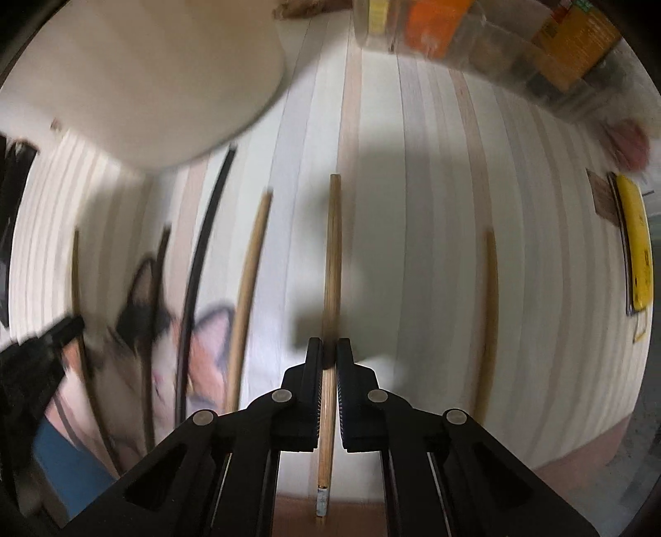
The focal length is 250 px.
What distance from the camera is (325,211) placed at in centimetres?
12.1

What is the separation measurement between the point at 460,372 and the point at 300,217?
0.372 feet

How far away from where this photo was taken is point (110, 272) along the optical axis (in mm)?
127

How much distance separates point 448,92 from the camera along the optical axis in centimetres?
12.1

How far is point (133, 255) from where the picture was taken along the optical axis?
0.127 metres

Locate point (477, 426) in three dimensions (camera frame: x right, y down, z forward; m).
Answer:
(0.043, 0.043, 0.057)

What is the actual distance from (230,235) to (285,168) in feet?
0.147

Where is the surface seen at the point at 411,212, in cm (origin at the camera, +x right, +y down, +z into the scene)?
(4.0, -3.3, 11.9)

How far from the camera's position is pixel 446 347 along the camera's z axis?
4.51 inches

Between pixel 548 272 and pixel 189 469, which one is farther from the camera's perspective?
pixel 548 272

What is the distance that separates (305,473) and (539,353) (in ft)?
0.509

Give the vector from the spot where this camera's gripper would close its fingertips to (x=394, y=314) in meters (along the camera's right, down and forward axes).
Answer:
(0.029, -0.020, -0.012)

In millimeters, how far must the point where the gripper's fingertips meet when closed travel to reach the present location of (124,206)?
169

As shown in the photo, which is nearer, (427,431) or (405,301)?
(427,431)

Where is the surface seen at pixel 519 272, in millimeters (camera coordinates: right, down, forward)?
(105, -5, 114)

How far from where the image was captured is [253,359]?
0.119 meters

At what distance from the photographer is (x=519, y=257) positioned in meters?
0.114

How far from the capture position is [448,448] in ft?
0.178

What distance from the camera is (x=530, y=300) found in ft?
0.370

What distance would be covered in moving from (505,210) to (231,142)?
0.163 metres

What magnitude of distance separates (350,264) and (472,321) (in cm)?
6.8

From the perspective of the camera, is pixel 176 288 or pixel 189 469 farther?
pixel 176 288

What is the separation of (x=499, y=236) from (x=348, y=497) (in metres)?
0.176

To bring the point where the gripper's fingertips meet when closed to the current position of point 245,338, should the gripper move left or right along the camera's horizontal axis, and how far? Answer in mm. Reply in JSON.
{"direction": "left", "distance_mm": 43}

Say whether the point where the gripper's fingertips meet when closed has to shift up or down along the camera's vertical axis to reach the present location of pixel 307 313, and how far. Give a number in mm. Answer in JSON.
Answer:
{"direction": "up", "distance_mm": 21}
